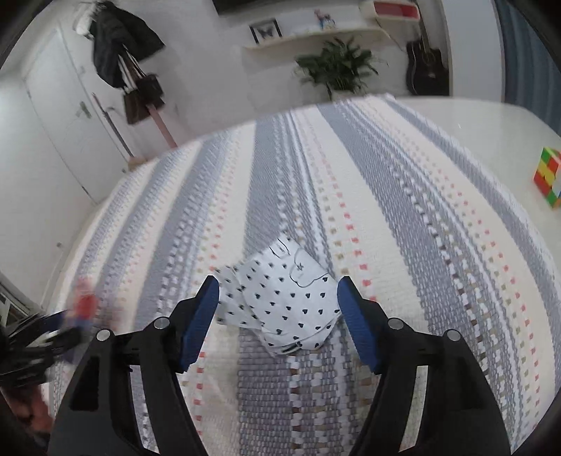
nearest to cam (the point at (179, 325)|the crumpled paper seen at (284, 302)) ... the point at (179, 325)
the point at (365, 67) camera depth ... 0.977 m
distance camera to the point at (166, 309) ... 0.168 m
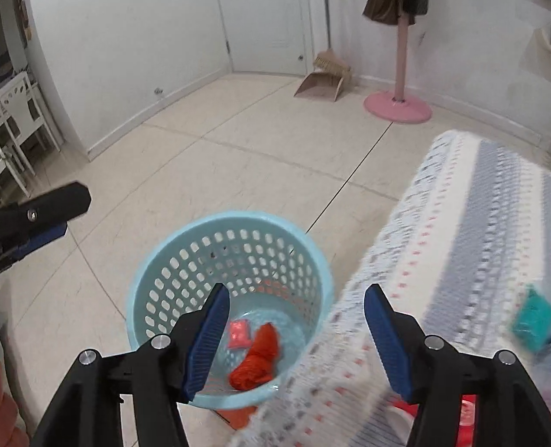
nearest to cam (the small pink packet seen at (239, 333)|the light-blue perforated basket seen at (179, 264)) ... the light-blue perforated basket
the patterned tablecloth seen at (494, 226) camera depth ... 0.222 m
distance camera to the tiled floor seen at (230, 169) ... 1.048 m
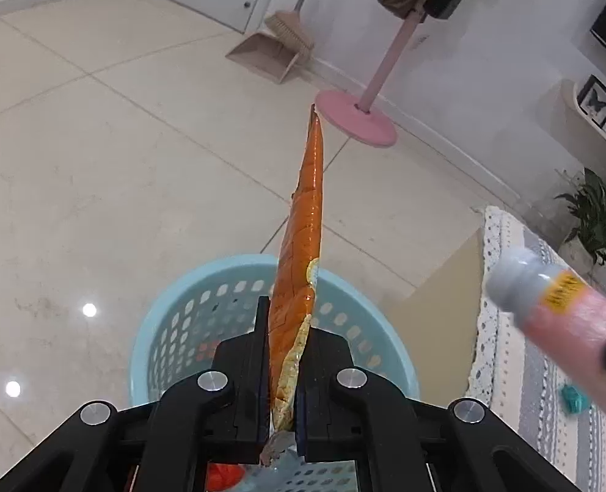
nearest to cam (the blue basket seen at (175, 317)|the orange snack bag seen at (306, 225)) ... the orange snack bag
the point at (459, 290) camera depth ... 0.463 m
distance camera to the point at (318, 364) ... 0.089 m
